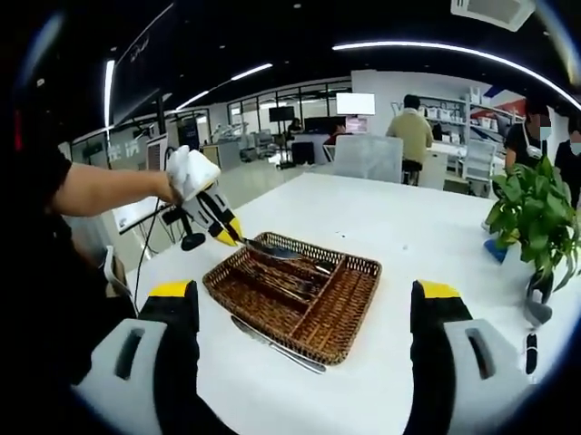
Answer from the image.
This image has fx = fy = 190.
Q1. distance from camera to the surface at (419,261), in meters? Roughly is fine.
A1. Roughly 0.44 m

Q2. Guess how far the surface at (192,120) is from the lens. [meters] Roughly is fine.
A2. Roughly 5.22 m

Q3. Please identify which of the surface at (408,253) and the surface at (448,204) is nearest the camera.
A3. The surface at (408,253)

